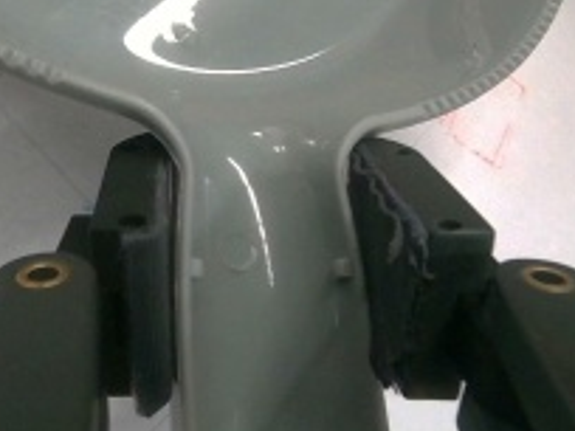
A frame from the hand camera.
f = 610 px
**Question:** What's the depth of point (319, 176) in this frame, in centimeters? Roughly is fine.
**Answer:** approximately 10cm

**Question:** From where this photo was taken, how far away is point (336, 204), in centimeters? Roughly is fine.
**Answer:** approximately 10cm

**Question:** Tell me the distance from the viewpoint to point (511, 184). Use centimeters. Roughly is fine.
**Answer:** approximately 22cm

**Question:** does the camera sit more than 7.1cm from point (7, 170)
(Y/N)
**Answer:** Y

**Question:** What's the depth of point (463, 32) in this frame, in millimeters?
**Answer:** approximately 134mm

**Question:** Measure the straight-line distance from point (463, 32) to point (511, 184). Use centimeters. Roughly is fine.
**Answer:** approximately 10cm

